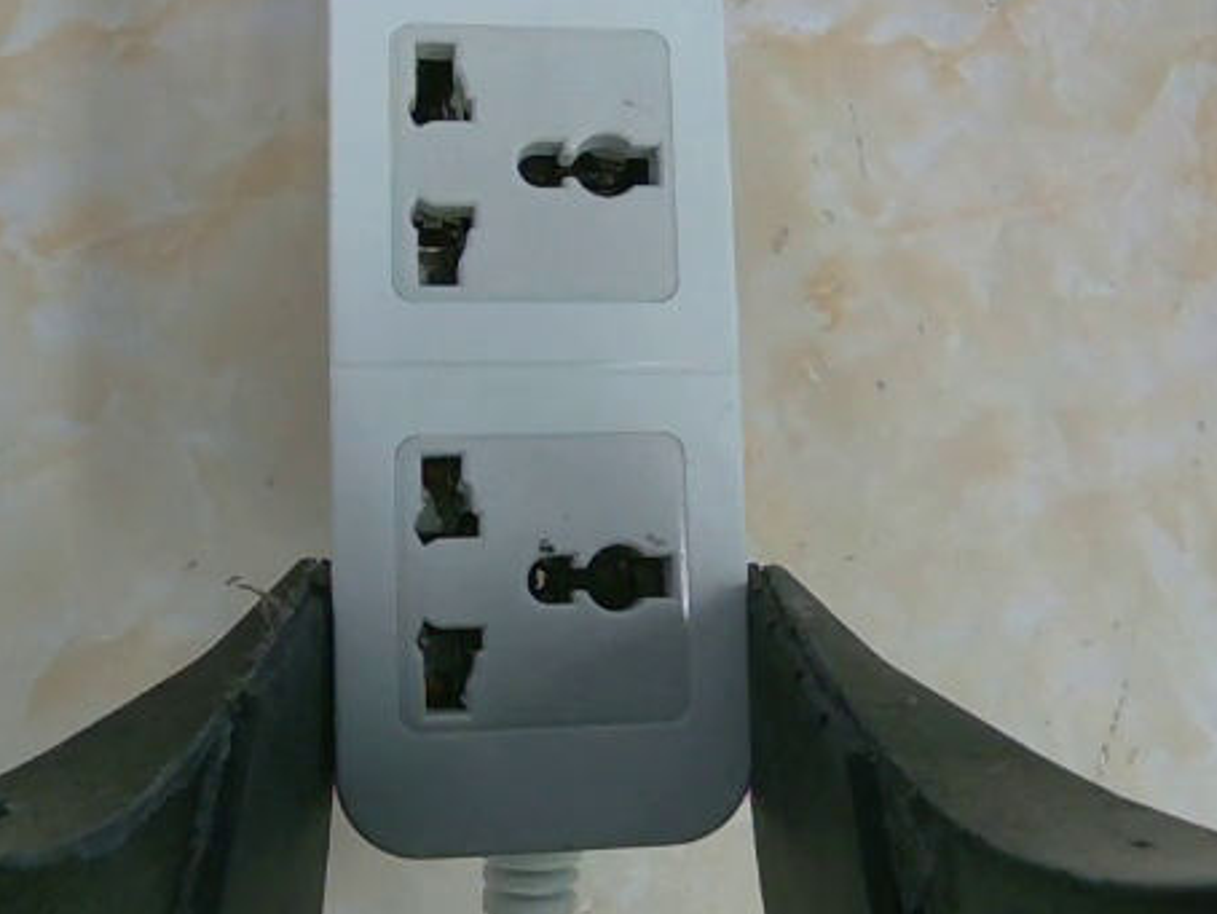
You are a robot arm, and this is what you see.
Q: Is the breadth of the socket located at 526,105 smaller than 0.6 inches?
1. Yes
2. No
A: 2
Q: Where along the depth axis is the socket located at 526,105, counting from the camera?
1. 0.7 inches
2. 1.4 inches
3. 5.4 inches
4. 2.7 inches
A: 3
